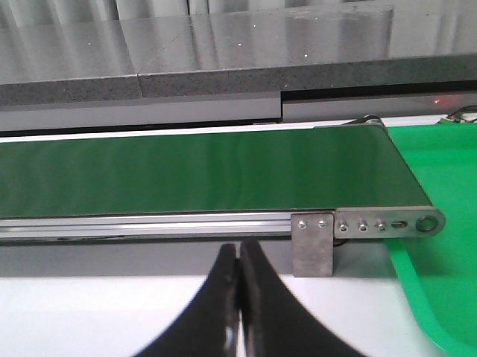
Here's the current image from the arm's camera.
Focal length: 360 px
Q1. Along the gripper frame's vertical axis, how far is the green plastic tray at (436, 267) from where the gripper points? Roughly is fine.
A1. Move 11 centimetres down.

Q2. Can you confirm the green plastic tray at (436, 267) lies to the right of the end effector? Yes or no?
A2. Yes.

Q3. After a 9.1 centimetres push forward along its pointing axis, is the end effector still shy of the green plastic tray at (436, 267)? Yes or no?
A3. Yes.

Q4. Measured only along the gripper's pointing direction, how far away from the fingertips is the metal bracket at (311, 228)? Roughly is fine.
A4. Around 16 centimetres to go.

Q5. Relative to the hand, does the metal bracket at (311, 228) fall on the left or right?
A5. Going by the photo, right.

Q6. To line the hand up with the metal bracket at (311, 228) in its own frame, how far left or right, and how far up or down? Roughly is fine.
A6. It's 6 centimetres right and 7 centimetres down.

